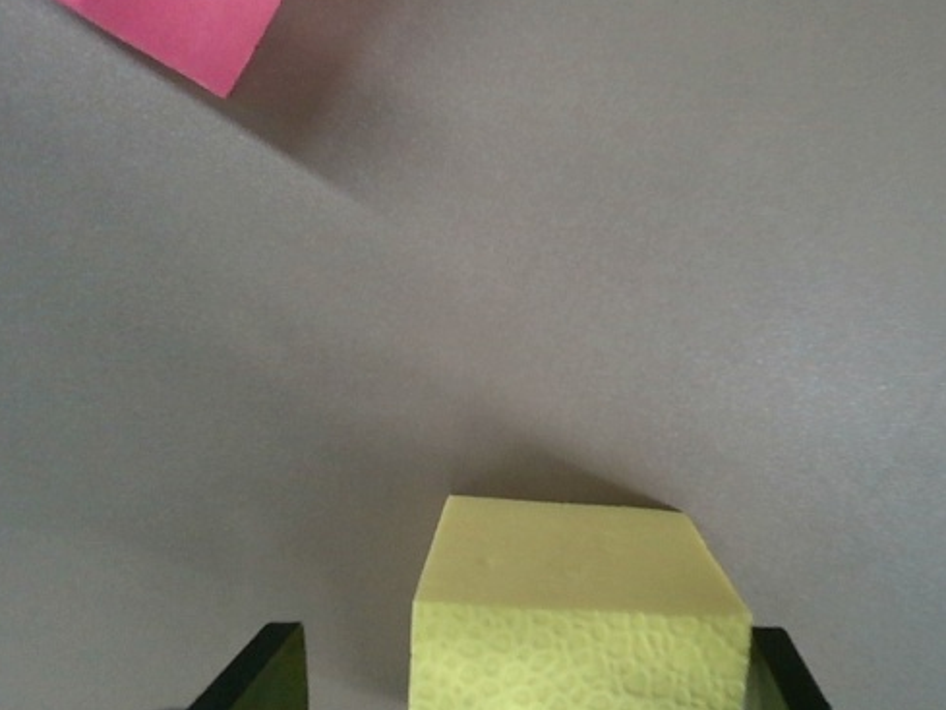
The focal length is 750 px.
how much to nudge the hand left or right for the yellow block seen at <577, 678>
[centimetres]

1 to the right

